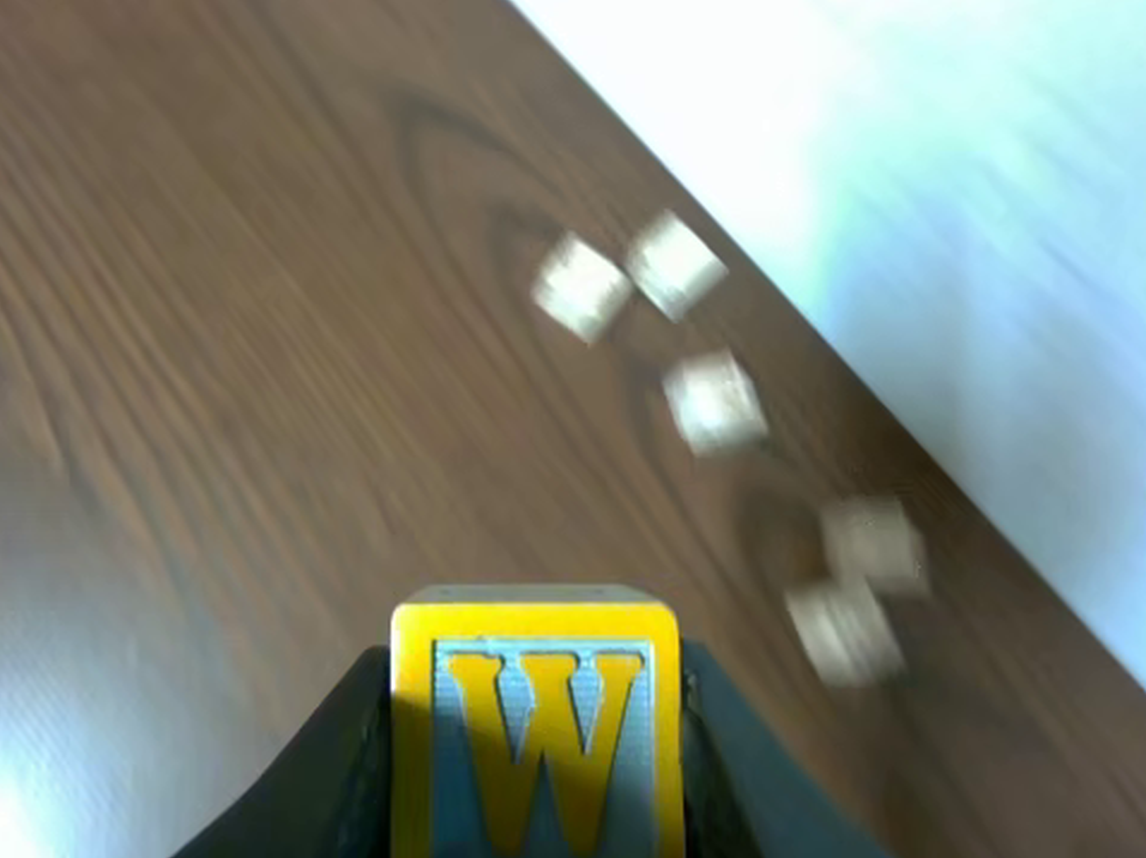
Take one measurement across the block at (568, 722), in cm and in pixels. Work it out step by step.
Actual size ~ 3.1 cm
Edges: (391, 722), (679, 722)
Apparent size = 679 - 391 = 288 px
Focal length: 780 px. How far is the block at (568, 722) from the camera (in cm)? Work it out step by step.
Depth = focal length * actual size / apparent size = 780 * 3.1 / 288 = 8.4 cm
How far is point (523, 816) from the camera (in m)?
0.081
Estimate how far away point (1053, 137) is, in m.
0.274
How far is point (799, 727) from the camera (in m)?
0.384
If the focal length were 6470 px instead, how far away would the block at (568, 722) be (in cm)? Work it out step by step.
Depth = focal length * actual size / apparent size = 6470 * 3.1 / 288 = 69.6 cm
